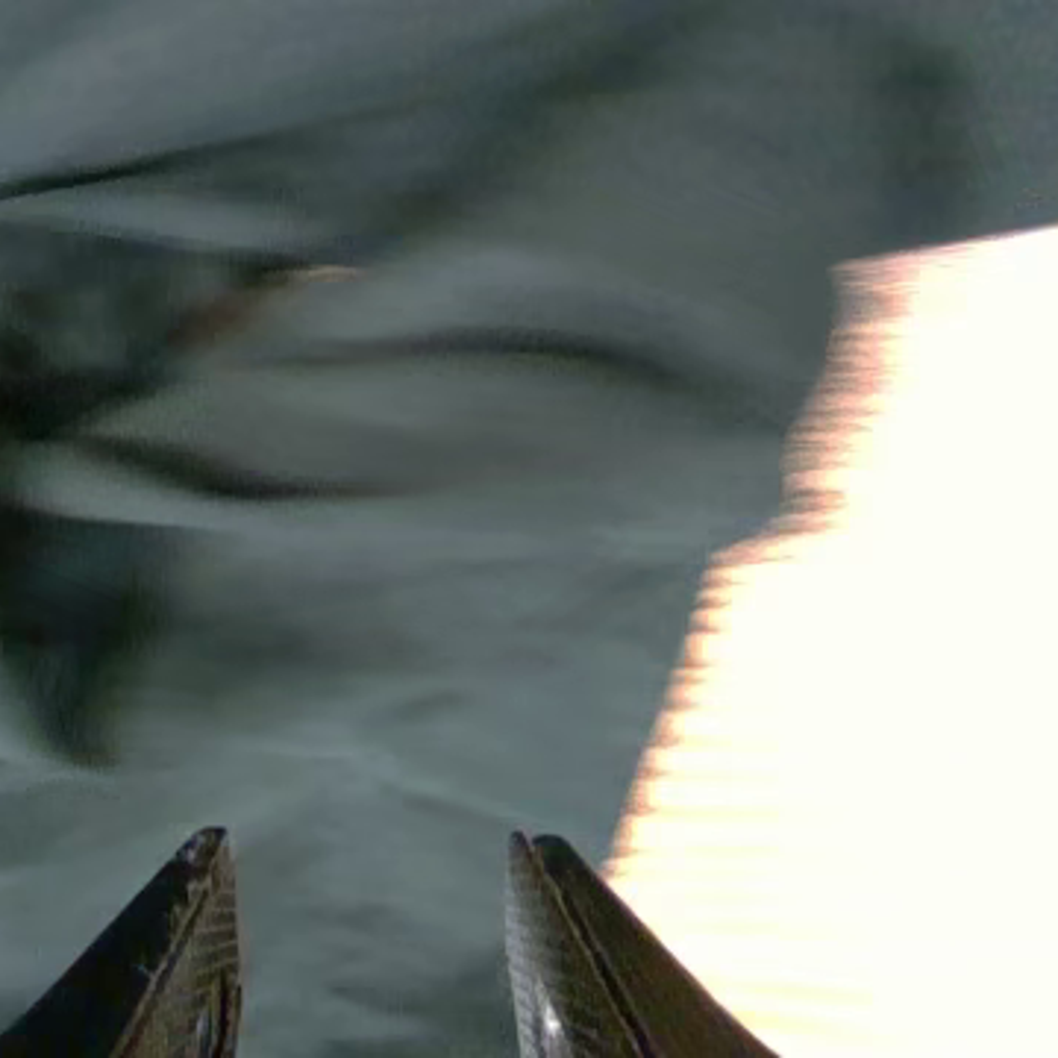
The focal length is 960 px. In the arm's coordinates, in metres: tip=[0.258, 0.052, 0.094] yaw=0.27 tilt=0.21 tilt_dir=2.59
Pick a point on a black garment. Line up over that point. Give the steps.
Black garment: pixel (7, 574)
Where the gripper would land: (471, 561)
Offset right in the picture ≈ -0.104 m
Offset up in the picture ≈ -0.010 m
Picture right, in the arm's axes = (cos(yaw), sin(yaw)) = (cos(0.27), sin(0.27)) = (0.964, 0.267)
Picture up, in the arm's axes = (-sin(yaw), cos(yaw)) = (-0.267, 0.964)
Move = offset right · picture right + offset up · picture up = -0.104 · (0.964, 0.267) + (-0.010) · (-0.267, 0.964) = (-0.098, -0.037) m
New position = tip + move = (0.258, 0.052) + (-0.098, -0.037) = (0.160, 0.015) m
Distance to move = √((-0.098)² + (-0.037)²) = 0.105 m
Already lined up (within 0.02 m)? 0.105 ≥ 0.02, so no
